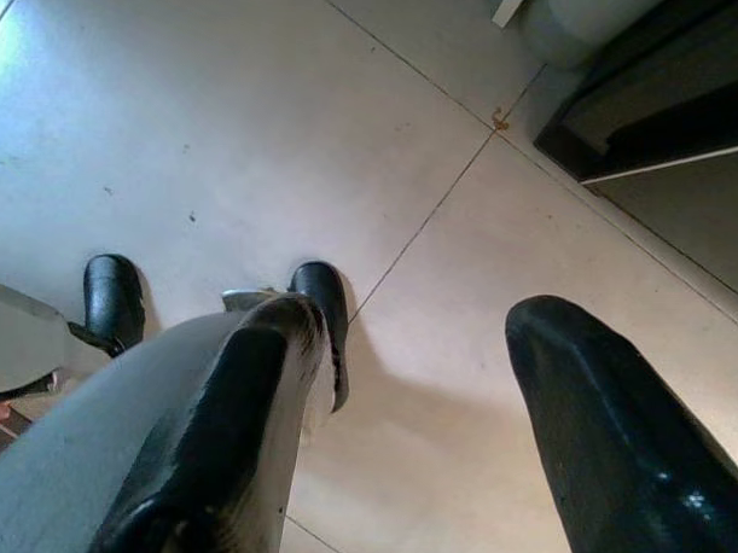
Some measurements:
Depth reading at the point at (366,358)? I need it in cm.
about 66.6 cm
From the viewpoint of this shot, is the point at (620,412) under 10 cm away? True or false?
true
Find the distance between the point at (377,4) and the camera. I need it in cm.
about 60.7 cm
